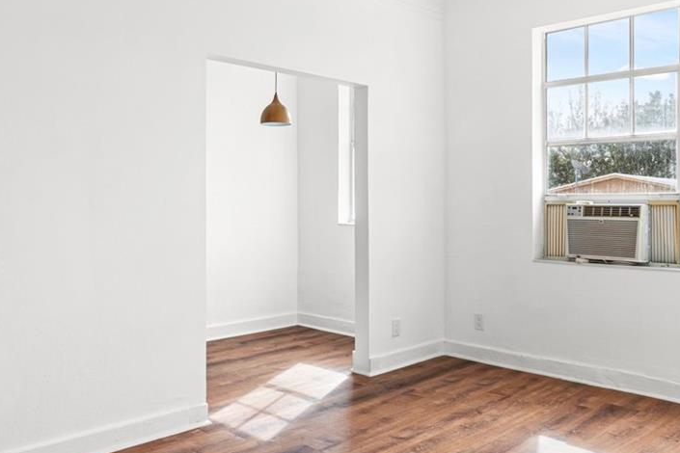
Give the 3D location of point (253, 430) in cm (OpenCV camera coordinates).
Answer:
(-45, 107, 373)

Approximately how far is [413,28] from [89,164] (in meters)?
2.73

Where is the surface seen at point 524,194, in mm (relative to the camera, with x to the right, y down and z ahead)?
(1323, -237, 4818)

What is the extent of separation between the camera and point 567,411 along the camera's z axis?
3.93 metres

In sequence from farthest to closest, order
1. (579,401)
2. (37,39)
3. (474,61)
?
(474,61), (579,401), (37,39)

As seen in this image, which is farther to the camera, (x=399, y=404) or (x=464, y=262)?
(x=464, y=262)

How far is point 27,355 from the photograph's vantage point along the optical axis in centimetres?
316

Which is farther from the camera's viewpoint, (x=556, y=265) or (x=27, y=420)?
(x=556, y=265)

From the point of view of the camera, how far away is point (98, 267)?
3.39 metres

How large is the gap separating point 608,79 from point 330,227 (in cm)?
287

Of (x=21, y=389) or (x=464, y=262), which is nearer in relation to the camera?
(x=21, y=389)

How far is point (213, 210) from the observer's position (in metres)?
6.05

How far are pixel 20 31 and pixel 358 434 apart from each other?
2530 millimetres

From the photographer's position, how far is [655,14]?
4.22 meters

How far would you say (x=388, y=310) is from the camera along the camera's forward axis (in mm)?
4917

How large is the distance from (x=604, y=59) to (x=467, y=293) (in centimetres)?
196

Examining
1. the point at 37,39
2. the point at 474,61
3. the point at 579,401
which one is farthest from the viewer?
the point at 474,61

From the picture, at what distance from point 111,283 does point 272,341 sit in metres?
2.69

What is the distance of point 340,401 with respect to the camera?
13.8 feet

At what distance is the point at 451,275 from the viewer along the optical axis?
17.4 feet

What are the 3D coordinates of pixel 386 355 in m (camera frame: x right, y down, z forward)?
(0.34, 0.90, 4.88)

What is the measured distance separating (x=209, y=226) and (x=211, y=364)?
1356 mm

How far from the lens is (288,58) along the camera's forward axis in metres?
4.17
